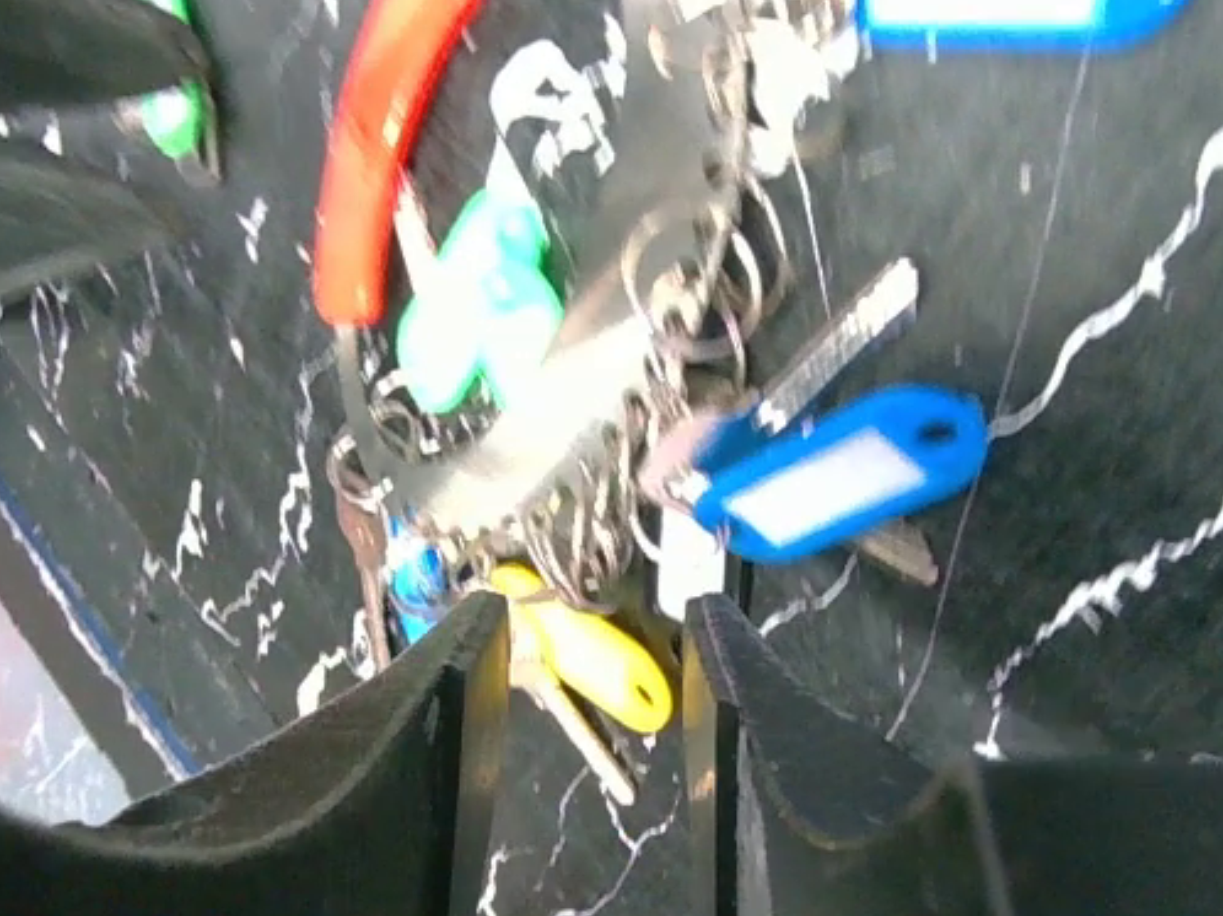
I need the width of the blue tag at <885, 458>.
18 mm
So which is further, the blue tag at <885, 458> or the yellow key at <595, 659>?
the yellow key
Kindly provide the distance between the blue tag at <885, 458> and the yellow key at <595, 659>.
82 mm
